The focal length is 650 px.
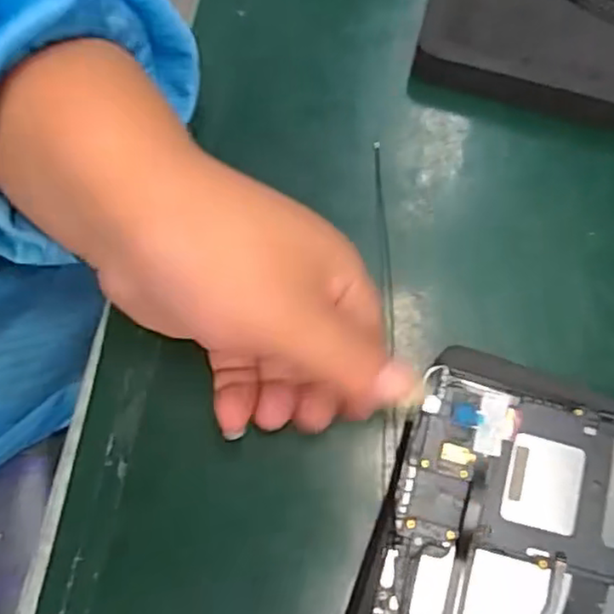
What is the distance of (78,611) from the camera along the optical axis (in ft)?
0.844

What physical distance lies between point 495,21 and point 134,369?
0.227m

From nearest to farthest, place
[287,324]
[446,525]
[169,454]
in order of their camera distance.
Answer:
1. [287,324]
2. [446,525]
3. [169,454]

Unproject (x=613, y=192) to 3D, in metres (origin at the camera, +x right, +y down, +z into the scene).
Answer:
(0.141, -0.053, 0.278)

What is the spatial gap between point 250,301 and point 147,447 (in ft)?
0.347

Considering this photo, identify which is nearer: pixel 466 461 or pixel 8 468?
pixel 466 461

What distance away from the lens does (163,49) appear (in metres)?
0.252

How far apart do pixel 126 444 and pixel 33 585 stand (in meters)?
0.057

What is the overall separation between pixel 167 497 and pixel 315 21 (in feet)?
0.747

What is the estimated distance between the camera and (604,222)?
0.915 ft

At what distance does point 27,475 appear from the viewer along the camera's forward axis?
285mm

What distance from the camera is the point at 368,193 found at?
29.3cm

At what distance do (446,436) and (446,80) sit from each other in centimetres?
16.5

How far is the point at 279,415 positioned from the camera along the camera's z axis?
0.252 metres

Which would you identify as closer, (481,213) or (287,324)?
(287,324)

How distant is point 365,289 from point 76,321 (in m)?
0.155

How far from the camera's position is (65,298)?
1.029ft

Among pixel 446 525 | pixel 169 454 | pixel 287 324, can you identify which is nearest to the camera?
pixel 287 324

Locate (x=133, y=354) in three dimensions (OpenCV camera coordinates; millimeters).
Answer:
(-69, 19, 278)

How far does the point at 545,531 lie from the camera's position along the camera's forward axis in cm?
22.9

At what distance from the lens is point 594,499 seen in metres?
0.230

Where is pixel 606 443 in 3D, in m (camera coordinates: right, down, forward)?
(0.114, 0.052, 0.235)

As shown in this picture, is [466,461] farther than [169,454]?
No
